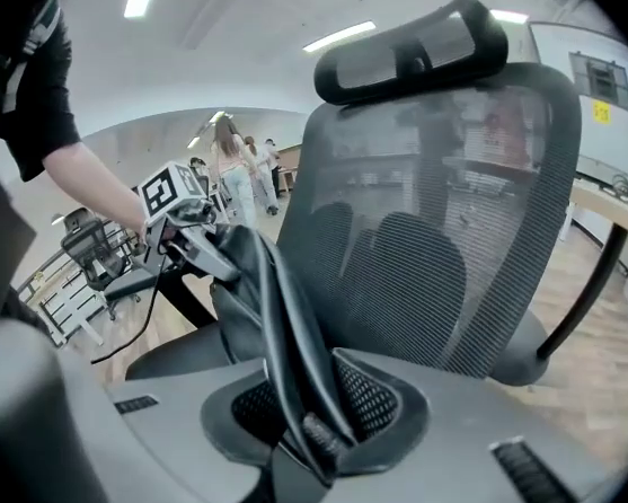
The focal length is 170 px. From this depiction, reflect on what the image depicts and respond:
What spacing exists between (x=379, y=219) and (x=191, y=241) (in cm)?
26.1

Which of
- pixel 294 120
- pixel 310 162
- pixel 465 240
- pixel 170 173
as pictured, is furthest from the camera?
pixel 294 120

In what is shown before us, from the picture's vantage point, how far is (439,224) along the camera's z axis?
16.9 centimetres

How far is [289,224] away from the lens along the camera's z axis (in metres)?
0.389

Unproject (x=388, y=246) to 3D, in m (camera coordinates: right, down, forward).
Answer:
(0.099, -0.007, 0.216)

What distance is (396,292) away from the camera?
0.198 m

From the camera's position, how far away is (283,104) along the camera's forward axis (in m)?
3.392

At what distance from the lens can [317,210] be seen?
329 mm

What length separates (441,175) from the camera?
169 millimetres

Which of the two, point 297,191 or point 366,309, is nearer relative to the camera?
point 366,309

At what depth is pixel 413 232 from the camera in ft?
0.631

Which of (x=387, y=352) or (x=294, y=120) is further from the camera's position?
(x=294, y=120)

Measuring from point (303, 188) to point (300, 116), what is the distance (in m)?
5.244

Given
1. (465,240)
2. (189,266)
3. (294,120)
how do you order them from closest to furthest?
(465,240)
(189,266)
(294,120)

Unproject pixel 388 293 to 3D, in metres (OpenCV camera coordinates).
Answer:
(0.097, 0.054, 0.205)

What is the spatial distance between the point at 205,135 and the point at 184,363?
757.3 cm

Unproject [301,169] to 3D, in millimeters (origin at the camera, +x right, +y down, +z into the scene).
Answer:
(-30, -196, 388)

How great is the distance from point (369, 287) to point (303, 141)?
38.9cm

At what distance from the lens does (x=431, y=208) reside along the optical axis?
6.98 inches

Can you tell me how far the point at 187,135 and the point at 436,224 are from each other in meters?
8.154

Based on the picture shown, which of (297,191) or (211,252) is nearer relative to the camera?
(211,252)

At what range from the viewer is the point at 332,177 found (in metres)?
0.312

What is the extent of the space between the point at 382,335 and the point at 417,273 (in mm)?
93
